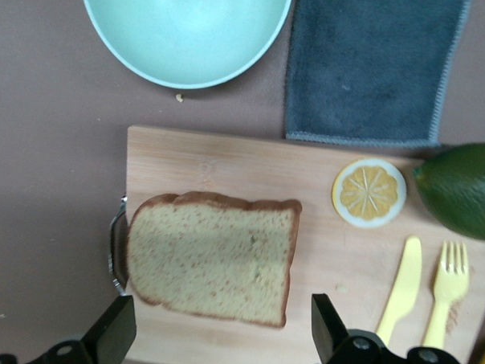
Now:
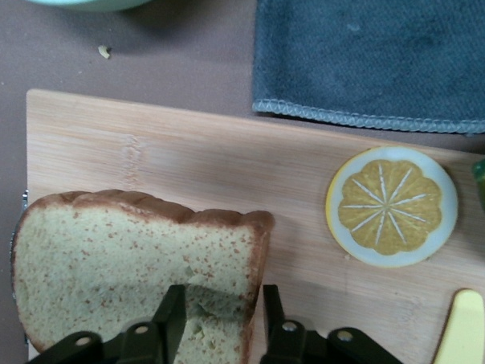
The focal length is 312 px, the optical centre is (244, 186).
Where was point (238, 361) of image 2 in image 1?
[283, 291]
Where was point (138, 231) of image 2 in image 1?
[219, 217]
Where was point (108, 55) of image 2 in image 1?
[182, 100]
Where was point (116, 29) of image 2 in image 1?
hidden
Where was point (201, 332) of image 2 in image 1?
[259, 276]
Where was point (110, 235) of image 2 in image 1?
[199, 221]
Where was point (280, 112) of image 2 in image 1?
[304, 139]
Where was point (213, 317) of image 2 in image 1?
[267, 267]
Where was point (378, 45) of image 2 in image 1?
[360, 98]
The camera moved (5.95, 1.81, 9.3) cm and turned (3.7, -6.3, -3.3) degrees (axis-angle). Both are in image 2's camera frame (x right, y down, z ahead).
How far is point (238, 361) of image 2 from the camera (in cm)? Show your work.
In image 1: (283, 291)
Lens distortion: small
Without the rotation = (283, 291) rotated by (-3.7, 6.3, 3.3) degrees = (313, 319)
Disparity in x = 313 − 238 = 75 px
Pixels from centre = 313 − 244 = 69 px
Depth = (focal length × move right − pixels from centre × move ahead) / disparity = (312 × 5.95 − 69 × 9.3) / 75 = (1856.4 − 641.7) / 75 = 1214.7 / 75 = 16.2 cm
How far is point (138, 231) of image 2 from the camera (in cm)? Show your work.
In image 1: (219, 217)
Lens distortion: small
Without the rotation = (219, 217) rotated by (-3.7, 6.3, 3.3) degrees = (251, 237)
Disparity in x = 251 − 138 = 113 px
Pixels from centre = 251 − 244 = 7 px
Depth = (focal length × move right − pixels from centre × move ahead) / disparity = (312 × 5.95 − 7 × 9.3) / 113 = (1856.4 − 65.1) / 113 = 1791.3 / 113 = 15.9 cm
